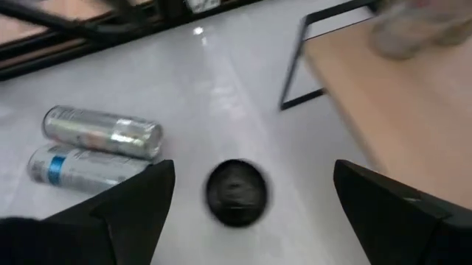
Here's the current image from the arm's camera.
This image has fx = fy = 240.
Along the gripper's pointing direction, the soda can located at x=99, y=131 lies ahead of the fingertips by 21.0 centimetres.
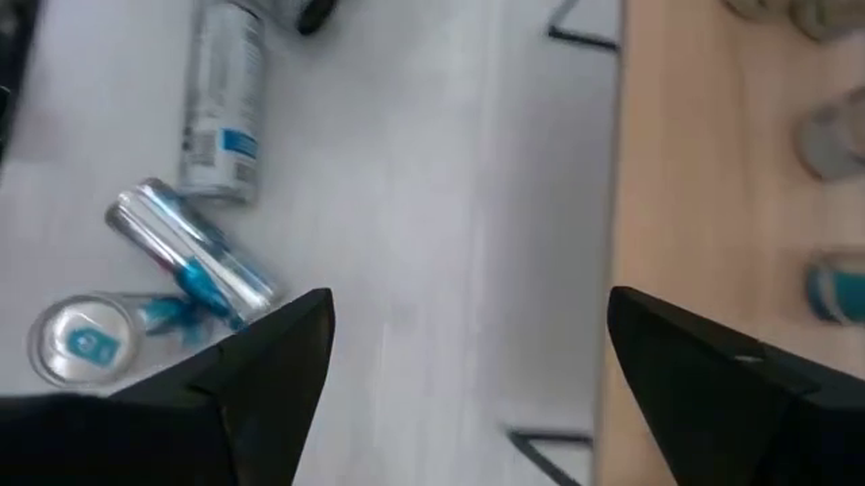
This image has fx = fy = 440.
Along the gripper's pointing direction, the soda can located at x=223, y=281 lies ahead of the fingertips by 19.9 centimetres.
